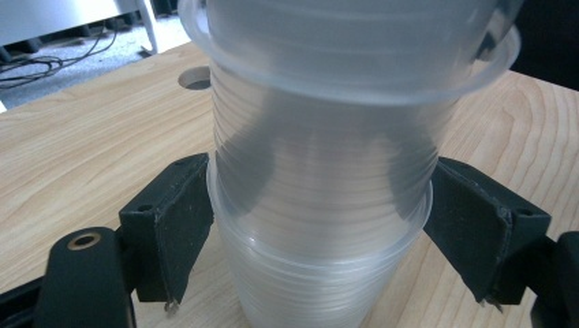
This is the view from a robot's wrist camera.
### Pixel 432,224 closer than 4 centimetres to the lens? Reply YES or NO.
NO

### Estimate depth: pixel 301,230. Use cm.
The camera is 7.2 centimetres from pixel 301,230.

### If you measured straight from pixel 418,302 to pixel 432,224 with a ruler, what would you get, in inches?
About 3.3 inches apart.

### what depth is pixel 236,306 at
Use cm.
The camera is 15.5 centimetres from pixel 236,306.

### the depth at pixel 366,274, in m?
It's 0.082 metres away.

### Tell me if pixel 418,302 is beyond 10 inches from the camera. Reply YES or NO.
NO

